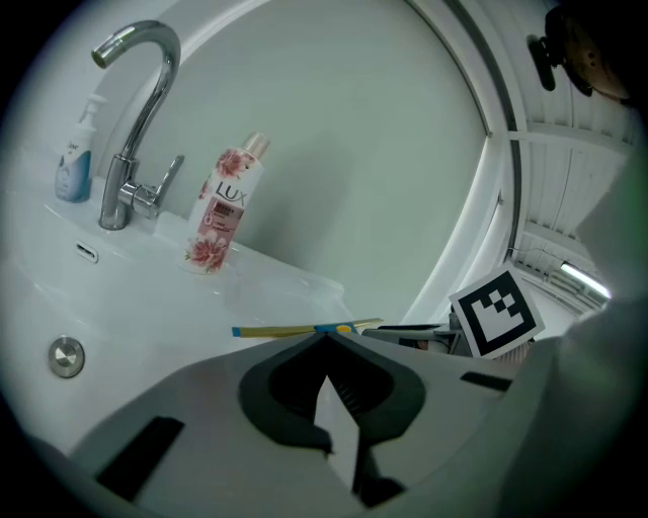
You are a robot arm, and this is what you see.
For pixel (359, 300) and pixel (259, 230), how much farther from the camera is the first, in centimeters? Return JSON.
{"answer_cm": 27.8}
